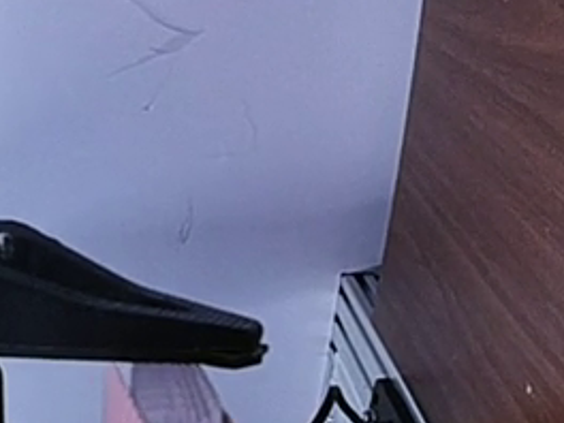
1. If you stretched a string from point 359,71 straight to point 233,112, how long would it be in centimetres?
9.8
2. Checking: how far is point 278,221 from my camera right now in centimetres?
58.6
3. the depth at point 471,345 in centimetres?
41.4
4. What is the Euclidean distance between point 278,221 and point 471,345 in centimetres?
21.7
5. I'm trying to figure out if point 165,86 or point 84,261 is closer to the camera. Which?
point 84,261
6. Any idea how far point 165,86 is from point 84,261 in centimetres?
36.7
